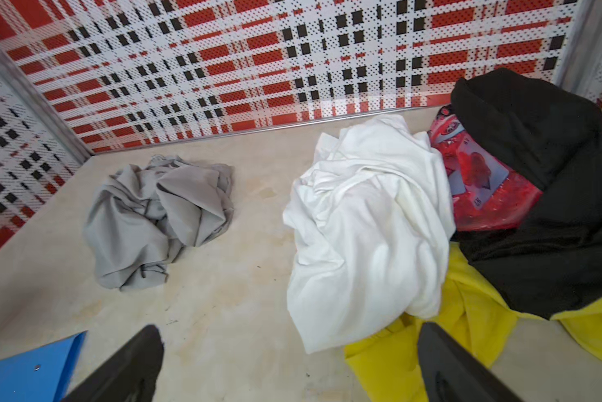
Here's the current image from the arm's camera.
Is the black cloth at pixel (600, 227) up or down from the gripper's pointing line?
Down
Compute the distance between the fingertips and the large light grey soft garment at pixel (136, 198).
Approx. 41.7 cm
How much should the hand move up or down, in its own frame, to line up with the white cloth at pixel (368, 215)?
4.3 cm down
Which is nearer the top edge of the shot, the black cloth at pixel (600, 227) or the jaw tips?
The black cloth at pixel (600, 227)
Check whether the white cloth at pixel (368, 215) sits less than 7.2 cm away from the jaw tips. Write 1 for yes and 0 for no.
0
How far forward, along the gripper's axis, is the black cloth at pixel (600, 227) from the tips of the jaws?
Approx. 10.8 cm
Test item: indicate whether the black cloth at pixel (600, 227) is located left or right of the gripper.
Right
